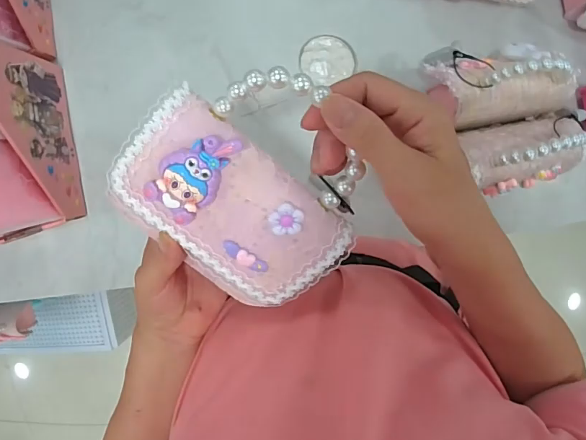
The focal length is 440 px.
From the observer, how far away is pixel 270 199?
265 mm

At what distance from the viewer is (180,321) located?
341 mm

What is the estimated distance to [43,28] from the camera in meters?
0.439

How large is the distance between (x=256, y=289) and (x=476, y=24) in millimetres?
416

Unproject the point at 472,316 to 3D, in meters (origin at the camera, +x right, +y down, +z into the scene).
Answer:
(0.140, 0.072, 0.315)

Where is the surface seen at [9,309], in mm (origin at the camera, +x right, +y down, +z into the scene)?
(-604, 184, 788)

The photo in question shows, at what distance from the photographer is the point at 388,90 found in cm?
24.1

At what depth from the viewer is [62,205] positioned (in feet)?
1.403

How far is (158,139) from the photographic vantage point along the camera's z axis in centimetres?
24.3

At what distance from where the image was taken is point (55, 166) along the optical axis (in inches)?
16.57

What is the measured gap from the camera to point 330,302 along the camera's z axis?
0.325 m

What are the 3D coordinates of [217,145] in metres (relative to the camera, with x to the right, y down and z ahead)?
(-0.041, -0.041, 0.239)

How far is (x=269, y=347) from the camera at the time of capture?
0.302 metres
